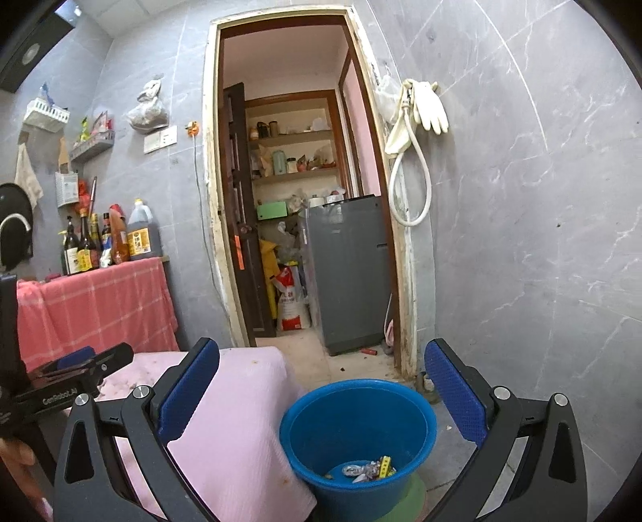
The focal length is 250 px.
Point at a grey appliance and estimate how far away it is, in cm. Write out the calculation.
Pixel: (349, 273)
Edge pixels: (338, 203), (361, 348)
Apparent span = sqrt((361 - 338)^2 + (348 - 203)^2) = 147 px
True span ≈ 82.8 cm
Distance = focal length * true span / apparent span = 250 * 82.8 / 147 = 140.8 cm
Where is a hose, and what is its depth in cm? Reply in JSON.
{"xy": [427, 175], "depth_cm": 76.2}
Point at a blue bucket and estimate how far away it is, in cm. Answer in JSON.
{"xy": [356, 437], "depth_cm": 48.1}
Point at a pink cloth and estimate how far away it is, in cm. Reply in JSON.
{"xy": [237, 433], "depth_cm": 26.0}
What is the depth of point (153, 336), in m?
0.67
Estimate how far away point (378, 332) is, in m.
1.38
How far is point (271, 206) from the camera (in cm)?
194.2
